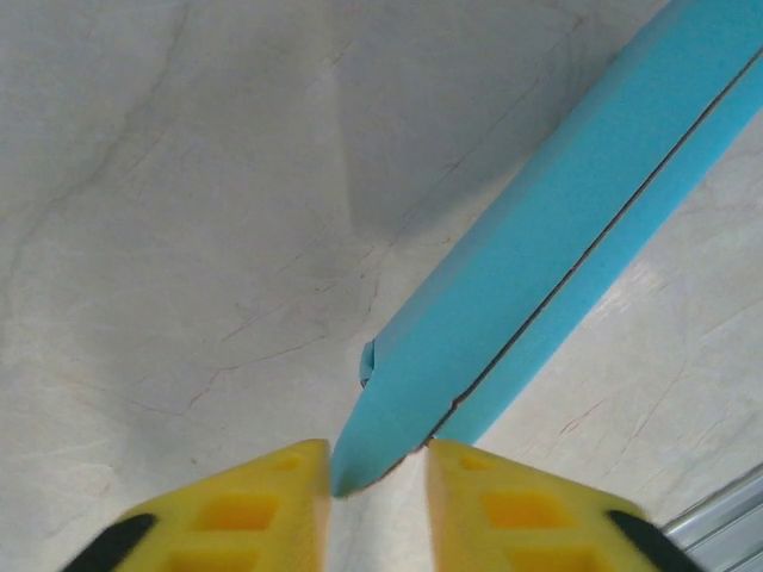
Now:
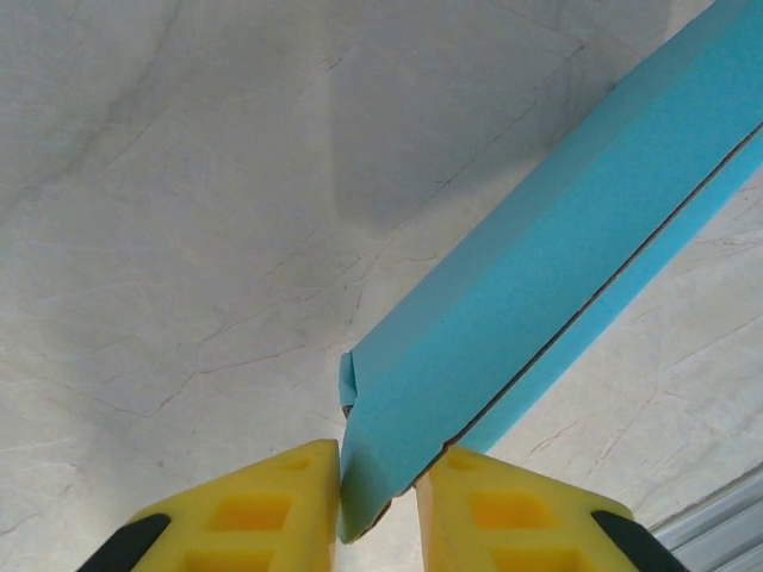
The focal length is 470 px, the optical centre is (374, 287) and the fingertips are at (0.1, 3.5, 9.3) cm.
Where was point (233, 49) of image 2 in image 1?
[238, 52]
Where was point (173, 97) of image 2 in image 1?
[184, 102]
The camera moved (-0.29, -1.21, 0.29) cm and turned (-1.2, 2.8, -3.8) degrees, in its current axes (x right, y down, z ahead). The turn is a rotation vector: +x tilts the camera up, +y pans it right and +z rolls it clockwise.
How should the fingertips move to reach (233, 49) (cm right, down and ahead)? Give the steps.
Match in image 1: (238, 52)
Lens distortion: small
Corrected for the turn = (238, 52) rotated by (1.2, -2.8, 3.8) degrees = (228, 26)
Disparity in y = 26 − 49 = -23 px
Pixels from centre = 26 − 287 = -261 px
Depth = (focal length × move down − pixels from centre × move ahead) ÷ disparity = (470 × (-1.21) − (-261) × 0.29) ÷ (-23) = (-568.7 − (-75.69)) ÷ (-23) = -493.01 ÷ (-23) = 21.4 cm
Right of the camera ≈ -6.5 cm
Down from the camera ≈ -11.0 cm
From the fingertips = (right, down, depth) − fingertips = (-6.5, -11.0, 21.4) − (0.1, 3.5, 9.3) = (-6.6, -14.5, 12.1) cm
Between the fingers? no
